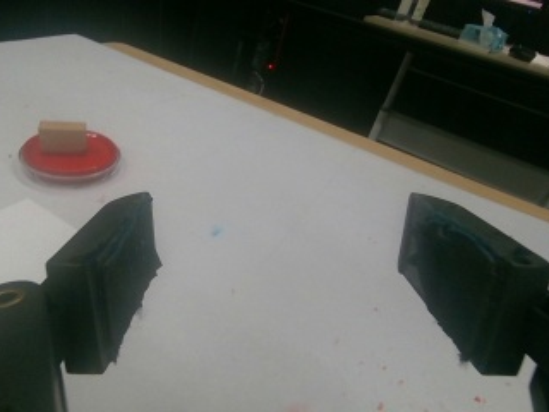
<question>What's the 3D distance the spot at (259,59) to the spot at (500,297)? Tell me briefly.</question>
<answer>Roughly 1.94 metres.</answer>
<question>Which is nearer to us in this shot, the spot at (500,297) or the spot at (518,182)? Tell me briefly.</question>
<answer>The nearer one is the spot at (500,297).</answer>
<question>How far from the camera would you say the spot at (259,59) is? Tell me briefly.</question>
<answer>It's 1.86 metres away.</answer>
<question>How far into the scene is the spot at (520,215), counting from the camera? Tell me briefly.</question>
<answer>Close to 0.44 metres.</answer>
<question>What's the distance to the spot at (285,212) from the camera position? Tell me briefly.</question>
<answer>I'd estimate 0.33 metres.</answer>
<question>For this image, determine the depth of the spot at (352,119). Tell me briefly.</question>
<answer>Depth: 1.74 metres.</answer>
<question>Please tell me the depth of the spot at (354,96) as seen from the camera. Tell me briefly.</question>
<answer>Close to 1.70 metres.</answer>
